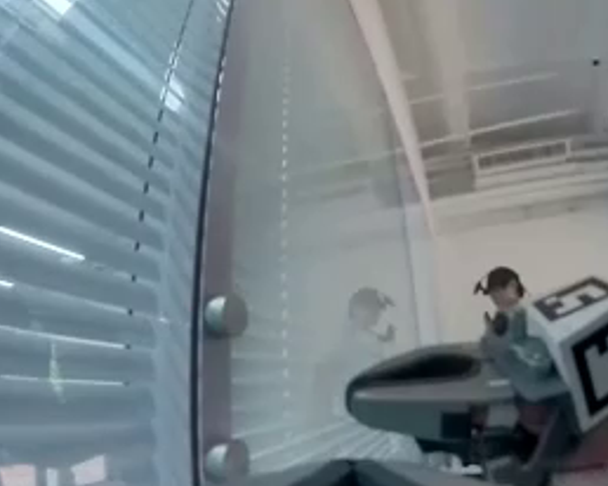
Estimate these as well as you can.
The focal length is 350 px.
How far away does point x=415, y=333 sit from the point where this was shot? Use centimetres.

110.7

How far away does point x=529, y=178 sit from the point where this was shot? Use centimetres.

265.9

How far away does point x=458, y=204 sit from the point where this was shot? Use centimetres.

294.8

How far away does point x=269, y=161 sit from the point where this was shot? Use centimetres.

42.2

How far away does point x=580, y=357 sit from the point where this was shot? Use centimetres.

15.4

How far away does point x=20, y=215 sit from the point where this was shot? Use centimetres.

15.6

